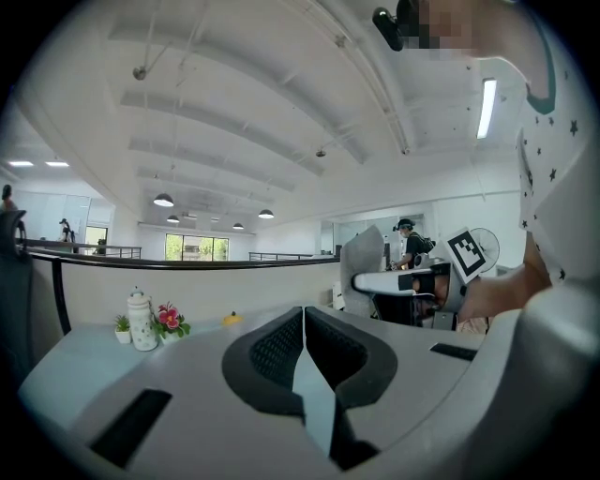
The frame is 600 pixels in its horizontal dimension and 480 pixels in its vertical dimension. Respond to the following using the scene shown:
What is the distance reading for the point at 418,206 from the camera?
3.536 m

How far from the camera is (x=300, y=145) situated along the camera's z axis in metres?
3.246

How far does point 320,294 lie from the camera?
1.043 m

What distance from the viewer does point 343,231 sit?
5702 millimetres

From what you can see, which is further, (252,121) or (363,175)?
(363,175)

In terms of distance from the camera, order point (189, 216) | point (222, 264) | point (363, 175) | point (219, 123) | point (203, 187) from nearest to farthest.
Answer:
1. point (222, 264)
2. point (219, 123)
3. point (363, 175)
4. point (203, 187)
5. point (189, 216)

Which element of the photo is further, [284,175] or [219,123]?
[284,175]

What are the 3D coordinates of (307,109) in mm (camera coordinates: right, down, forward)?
(125, -2279, 2004)

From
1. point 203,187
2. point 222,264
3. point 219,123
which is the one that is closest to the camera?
point 222,264

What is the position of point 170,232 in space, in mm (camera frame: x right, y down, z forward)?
(-5343, -211, 4567)

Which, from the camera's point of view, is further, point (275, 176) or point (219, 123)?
point (275, 176)

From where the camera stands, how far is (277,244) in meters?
5.768

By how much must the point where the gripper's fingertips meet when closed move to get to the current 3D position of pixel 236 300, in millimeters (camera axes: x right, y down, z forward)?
(-320, 254, 509)

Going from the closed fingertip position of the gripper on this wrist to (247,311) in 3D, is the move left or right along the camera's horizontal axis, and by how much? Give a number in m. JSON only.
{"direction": "left", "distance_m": 0.279}

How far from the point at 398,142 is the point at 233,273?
12.001 feet

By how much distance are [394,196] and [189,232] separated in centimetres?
708.2

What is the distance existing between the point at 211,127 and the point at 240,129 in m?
0.653

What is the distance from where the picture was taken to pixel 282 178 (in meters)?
4.822

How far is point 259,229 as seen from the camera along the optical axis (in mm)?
6101

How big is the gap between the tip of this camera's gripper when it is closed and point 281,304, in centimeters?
78.3

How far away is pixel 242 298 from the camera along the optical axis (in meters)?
0.640

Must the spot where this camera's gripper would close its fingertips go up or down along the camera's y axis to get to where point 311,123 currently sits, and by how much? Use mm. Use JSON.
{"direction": "up", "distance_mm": 2444}

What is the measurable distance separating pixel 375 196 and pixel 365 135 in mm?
1504

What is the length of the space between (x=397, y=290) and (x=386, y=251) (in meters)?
3.387

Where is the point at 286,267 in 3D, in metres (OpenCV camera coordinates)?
(-0.088, 0.186, 0.846)

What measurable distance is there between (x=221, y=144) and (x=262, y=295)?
12.747ft

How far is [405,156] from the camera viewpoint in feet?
8.962
